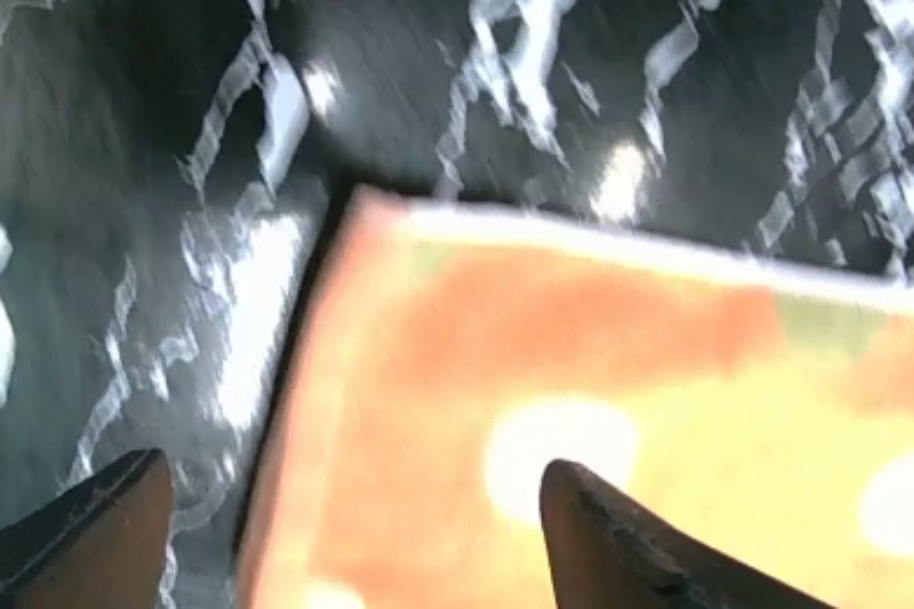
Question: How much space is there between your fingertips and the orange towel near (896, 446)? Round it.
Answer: Approximately 22 cm.

